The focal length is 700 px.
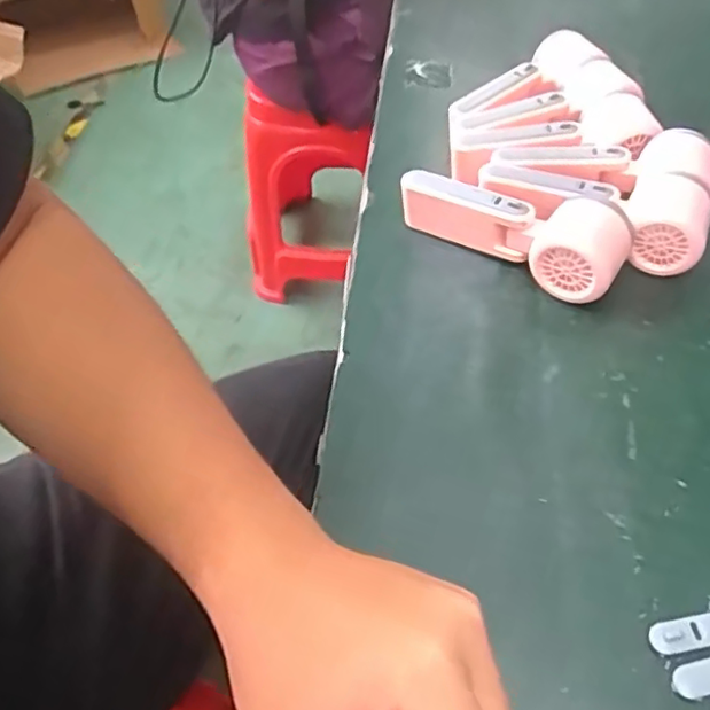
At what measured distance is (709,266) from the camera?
48.5 centimetres

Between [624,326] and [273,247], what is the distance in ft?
3.428

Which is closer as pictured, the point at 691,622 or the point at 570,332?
the point at 691,622

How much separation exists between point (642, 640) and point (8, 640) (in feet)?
1.107

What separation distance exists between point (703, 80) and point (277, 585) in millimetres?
668

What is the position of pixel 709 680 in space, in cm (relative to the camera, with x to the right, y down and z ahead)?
(16.6, 15.2, 30.1)

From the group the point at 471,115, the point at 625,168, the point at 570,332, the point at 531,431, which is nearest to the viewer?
the point at 531,431

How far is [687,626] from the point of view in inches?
12.48

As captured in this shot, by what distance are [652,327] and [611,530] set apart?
16.2cm

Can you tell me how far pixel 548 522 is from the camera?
14.42 inches

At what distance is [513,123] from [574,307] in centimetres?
17.4

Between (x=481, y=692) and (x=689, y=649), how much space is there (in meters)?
0.148

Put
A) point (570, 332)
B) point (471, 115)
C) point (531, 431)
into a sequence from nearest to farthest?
point (531, 431), point (570, 332), point (471, 115)

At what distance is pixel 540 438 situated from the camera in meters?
0.403

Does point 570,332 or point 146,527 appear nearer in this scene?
point 146,527

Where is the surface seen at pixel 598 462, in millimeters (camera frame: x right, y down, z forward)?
(144, 63, 389)

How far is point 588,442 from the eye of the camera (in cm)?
39.8

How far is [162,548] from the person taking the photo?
0.990 ft

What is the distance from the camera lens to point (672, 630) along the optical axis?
31.7 cm

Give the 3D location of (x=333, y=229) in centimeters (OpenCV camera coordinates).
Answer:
(-3.8, -30.9, 175.5)

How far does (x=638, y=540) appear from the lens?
1.159 ft

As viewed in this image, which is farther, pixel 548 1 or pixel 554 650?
pixel 548 1

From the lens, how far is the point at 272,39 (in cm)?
108.8
